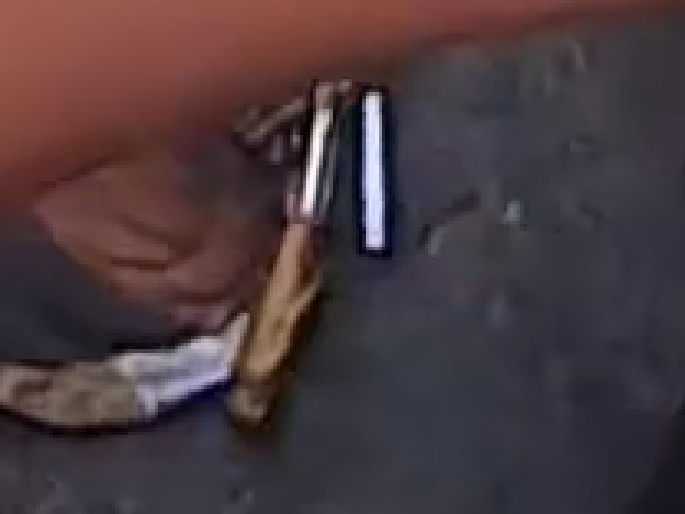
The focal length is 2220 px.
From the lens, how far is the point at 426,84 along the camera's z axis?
90.8cm

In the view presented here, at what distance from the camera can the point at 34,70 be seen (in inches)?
8.06

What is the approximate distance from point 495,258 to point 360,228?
61mm

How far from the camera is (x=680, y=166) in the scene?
93.0cm

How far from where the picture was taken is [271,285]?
0.878 meters

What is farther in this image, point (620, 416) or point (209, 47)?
point (620, 416)

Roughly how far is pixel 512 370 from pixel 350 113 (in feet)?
0.412

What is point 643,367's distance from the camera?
92.2 cm

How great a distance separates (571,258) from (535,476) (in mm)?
91

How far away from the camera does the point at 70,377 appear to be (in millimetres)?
873

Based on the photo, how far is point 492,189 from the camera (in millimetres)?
916

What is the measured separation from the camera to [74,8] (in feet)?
0.667

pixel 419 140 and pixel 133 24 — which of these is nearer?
pixel 133 24

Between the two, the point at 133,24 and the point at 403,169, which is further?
the point at 403,169

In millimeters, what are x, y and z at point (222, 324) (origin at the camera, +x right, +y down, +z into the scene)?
(-47, 27, 881)

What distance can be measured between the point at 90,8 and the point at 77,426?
2.255 ft

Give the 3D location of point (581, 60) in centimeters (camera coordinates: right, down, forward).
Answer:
(10.0, -8.2, 92.5)

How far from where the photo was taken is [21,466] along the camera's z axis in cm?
88.8

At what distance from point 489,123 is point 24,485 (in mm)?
238

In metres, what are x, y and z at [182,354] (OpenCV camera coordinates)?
(-0.063, 0.038, 0.877)
